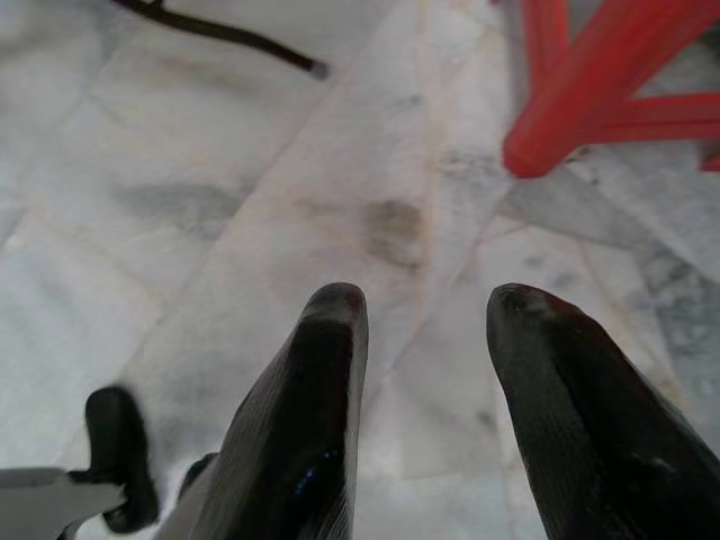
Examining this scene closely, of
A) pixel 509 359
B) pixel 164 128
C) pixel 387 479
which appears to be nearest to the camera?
pixel 509 359

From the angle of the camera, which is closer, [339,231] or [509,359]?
[509,359]

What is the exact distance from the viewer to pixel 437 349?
0.657 meters

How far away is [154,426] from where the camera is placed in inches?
25.21

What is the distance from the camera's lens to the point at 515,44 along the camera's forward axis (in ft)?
2.369

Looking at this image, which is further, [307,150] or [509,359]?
[307,150]

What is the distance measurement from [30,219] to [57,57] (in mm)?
293

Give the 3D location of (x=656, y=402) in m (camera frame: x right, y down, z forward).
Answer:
(0.039, 0.018, 0.061)

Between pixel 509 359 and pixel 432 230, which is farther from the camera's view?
pixel 432 230

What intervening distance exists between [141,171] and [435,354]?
52.5 cm

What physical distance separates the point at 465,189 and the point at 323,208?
0.216 m

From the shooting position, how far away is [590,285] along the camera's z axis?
0.672 m

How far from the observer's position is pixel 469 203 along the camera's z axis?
2.250ft

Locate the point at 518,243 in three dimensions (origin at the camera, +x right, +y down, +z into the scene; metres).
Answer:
(0.231, -0.035, 0.678)

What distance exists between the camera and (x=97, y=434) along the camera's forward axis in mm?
603

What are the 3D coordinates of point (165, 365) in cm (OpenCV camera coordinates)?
(-28.3, 14.1, 65.2)

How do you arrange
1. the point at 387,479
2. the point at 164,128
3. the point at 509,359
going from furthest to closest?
the point at 164,128 → the point at 387,479 → the point at 509,359

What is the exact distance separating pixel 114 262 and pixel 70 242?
3.04 inches

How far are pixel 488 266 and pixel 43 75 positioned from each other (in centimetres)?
79.4

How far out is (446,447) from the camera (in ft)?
2.092

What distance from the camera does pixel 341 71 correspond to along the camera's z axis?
721mm

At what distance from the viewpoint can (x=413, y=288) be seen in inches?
26.36

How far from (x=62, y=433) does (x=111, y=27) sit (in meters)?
0.658
